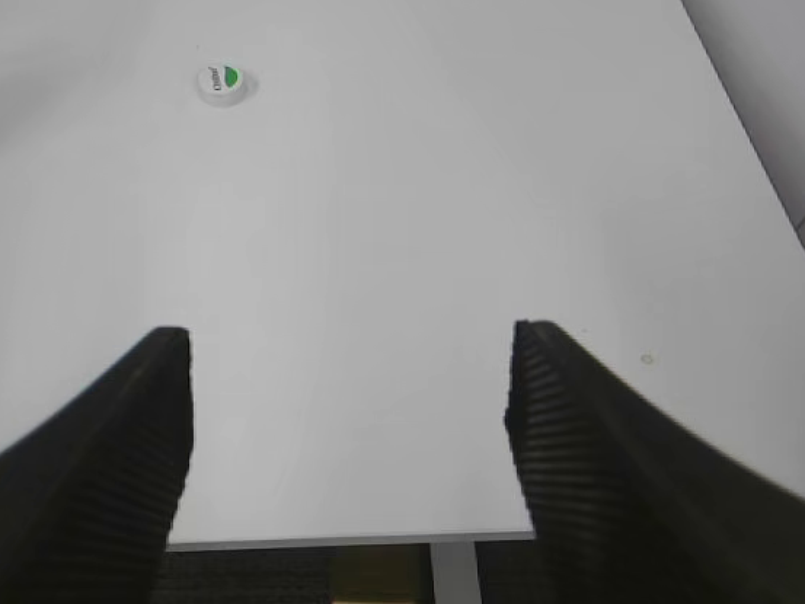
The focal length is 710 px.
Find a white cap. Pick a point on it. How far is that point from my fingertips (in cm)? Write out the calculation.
Where the fingertips would meet: pixel (356, 377), depth ≈ 12.1 cm
White cap: pixel (221, 86), depth ≈ 48.9 cm
Ahead = object depth − fingertip depth = 48.9 − 12.1 = 36.8 cm
Right of the fingertips ≈ -9.5 cm
Down from the fingertips ≈ -12.2 cm
Total distance = √(ahead² + right² + down²) = √(36.8² + (-9.5)² + (-12.2)²) = 39.9 cm
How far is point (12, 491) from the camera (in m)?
0.074
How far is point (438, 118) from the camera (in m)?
0.491
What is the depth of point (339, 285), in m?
0.406
